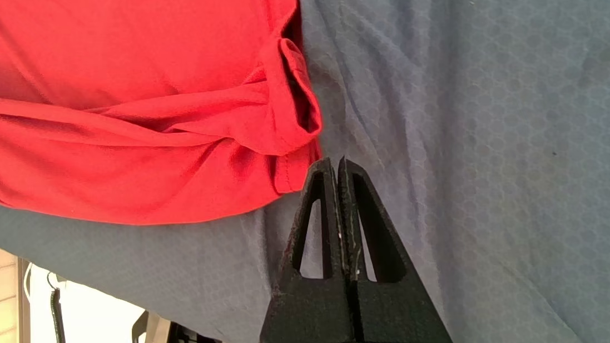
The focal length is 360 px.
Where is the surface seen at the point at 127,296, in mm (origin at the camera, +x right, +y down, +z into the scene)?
(-178, 124, 354)

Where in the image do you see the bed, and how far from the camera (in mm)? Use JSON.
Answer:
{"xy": [502, 147], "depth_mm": 189}

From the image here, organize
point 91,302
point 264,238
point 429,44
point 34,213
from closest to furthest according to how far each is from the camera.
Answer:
point 429,44 → point 264,238 → point 34,213 → point 91,302

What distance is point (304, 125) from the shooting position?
181 millimetres

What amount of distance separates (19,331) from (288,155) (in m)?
1.857

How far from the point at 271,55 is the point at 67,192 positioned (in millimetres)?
244

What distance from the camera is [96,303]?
1.249 metres

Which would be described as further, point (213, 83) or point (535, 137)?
point (213, 83)

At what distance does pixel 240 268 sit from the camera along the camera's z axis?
25.9 cm

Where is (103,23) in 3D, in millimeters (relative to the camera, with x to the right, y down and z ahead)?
(-163, -119, 289)

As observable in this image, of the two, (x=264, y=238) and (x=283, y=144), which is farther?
(x=264, y=238)

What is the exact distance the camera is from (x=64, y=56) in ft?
1.030

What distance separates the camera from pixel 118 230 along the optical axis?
12.34 inches

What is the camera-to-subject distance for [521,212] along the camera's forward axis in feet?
0.618

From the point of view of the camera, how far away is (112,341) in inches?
48.74

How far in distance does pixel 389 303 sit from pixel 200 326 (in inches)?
11.10

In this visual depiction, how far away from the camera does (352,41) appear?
0.683 feet

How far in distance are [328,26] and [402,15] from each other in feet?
0.145
